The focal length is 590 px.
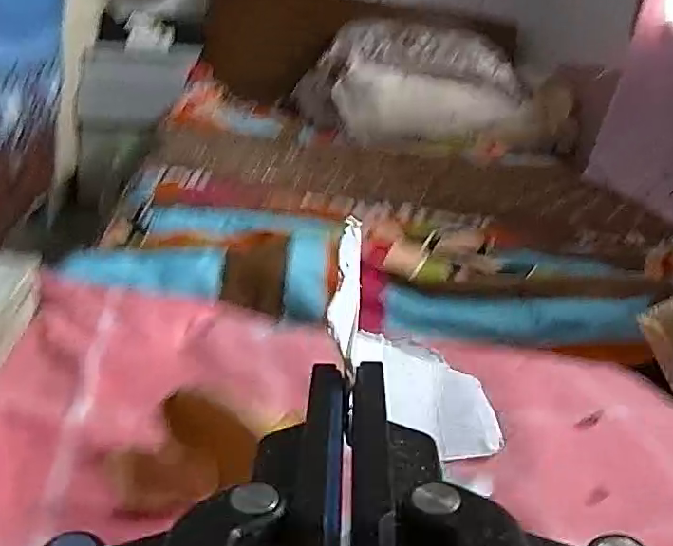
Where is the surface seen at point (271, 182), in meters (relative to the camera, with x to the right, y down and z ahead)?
(-0.139, -0.195, 1.245)

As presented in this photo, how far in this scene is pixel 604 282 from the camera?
775 mm

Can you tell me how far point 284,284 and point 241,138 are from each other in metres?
1.120

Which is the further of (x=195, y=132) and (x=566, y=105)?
(x=566, y=105)

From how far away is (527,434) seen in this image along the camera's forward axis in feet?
0.985

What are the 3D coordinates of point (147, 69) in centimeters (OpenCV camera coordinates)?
(-70.2, -74.5, 199.0)

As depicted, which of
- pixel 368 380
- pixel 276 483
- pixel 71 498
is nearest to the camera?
pixel 276 483

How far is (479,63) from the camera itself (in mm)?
2077

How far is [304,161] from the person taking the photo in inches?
58.58

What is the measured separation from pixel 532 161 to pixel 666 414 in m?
1.730

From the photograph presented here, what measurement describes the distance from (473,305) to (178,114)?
1.411 meters

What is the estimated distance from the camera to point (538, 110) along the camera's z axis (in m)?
2.132

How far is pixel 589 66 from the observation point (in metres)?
2.040

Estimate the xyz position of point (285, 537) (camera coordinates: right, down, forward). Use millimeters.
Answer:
(-7, 37, 75)

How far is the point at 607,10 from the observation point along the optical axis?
190.3 cm

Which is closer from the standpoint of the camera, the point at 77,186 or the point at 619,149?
the point at 619,149

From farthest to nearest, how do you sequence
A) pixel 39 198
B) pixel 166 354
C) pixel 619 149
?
pixel 619 149
pixel 39 198
pixel 166 354

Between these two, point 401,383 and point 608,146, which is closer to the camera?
point 401,383

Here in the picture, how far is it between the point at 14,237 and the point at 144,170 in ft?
1.645

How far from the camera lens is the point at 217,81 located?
230.4cm

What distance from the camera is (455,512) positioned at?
75 mm

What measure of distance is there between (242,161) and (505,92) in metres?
1.186

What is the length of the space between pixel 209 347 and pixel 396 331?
1.138ft
